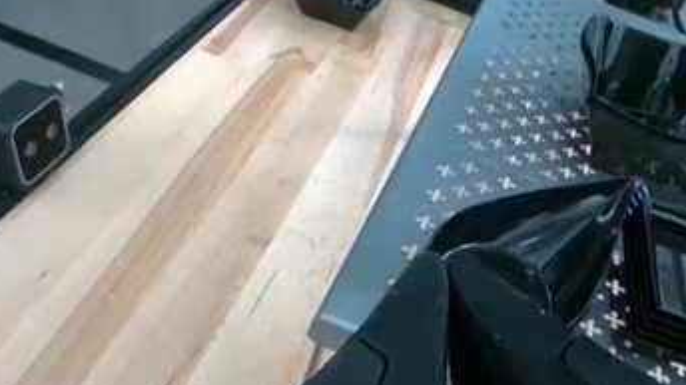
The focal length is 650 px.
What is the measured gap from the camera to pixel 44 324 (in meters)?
0.345

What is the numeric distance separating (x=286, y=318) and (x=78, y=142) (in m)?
0.187

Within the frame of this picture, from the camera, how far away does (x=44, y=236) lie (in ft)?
1.256

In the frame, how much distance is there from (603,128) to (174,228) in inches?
10.20

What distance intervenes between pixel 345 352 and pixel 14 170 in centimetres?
35.8

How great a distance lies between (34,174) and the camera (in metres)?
0.396

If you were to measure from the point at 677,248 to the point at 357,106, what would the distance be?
1.135 ft

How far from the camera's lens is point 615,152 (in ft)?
0.873

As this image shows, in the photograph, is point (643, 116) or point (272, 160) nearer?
point (643, 116)

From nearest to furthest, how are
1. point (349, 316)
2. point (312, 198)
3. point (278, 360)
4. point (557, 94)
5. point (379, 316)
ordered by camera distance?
point (379, 316) < point (349, 316) < point (557, 94) < point (278, 360) < point (312, 198)

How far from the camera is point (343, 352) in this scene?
7.2cm

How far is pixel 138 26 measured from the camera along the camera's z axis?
209.9 centimetres

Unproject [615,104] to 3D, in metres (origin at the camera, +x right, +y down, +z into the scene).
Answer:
(0.119, -0.038, 0.274)

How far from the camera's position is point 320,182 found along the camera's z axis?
1.513 feet

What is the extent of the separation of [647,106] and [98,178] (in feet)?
1.066

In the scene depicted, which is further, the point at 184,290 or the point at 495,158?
the point at 184,290

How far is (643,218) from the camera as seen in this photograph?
22.1 cm

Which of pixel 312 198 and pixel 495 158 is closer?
pixel 495 158

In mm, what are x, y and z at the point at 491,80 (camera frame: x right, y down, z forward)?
(73, -55, 311)

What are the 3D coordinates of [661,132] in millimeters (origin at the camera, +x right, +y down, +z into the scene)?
(127, -24, 249)

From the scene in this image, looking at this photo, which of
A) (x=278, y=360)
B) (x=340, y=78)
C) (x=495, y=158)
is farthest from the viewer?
(x=340, y=78)

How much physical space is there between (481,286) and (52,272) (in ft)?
1.082

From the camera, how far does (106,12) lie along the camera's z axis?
6.982ft
